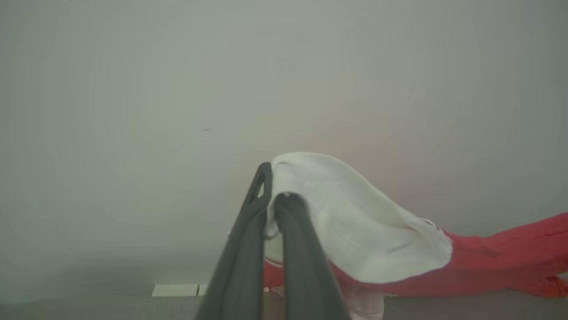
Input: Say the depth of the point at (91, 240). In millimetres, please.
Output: 392 mm
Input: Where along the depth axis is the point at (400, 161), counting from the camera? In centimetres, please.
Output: 35.9 cm
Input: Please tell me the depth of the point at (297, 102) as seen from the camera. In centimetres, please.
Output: 31.0 cm
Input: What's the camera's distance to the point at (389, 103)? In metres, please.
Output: 0.316 m
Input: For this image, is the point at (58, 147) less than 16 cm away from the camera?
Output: no
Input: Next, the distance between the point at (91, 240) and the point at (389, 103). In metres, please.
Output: 0.570 m
